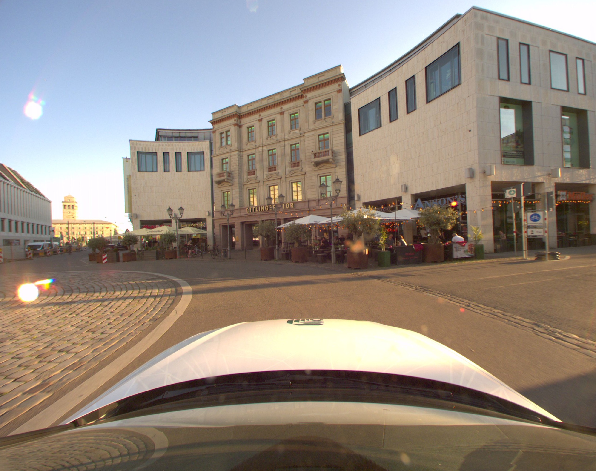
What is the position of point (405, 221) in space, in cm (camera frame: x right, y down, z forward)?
(683, -85, 1475)

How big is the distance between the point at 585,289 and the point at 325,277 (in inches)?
250

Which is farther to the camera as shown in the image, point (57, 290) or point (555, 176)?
point (555, 176)

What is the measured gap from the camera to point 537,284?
5788 millimetres

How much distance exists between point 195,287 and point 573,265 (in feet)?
43.5

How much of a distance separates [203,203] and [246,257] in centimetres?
1498

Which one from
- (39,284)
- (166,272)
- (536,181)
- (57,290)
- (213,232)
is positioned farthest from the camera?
(213,232)

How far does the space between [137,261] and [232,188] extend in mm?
12450

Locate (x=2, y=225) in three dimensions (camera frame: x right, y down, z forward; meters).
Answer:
(-51.19, -1.48, 38.13)

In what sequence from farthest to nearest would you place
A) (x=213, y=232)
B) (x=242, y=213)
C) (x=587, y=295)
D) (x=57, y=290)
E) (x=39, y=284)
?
(x=213, y=232) > (x=242, y=213) > (x=39, y=284) > (x=57, y=290) > (x=587, y=295)

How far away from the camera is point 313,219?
45.8 ft

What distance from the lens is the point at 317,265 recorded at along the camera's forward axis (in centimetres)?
1177

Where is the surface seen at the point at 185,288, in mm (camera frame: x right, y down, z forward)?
(-3581, 1660, 6840)

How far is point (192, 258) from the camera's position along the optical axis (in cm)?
1901

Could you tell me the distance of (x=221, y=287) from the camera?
22.4ft

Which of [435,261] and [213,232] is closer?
[435,261]

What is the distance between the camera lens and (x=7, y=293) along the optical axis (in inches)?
270

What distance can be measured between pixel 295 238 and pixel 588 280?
10.9 m

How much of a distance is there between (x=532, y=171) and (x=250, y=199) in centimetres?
2429

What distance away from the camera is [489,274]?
7267 millimetres

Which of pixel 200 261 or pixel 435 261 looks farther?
pixel 200 261

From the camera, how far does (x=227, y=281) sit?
794 cm

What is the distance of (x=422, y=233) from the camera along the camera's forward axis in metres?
15.9
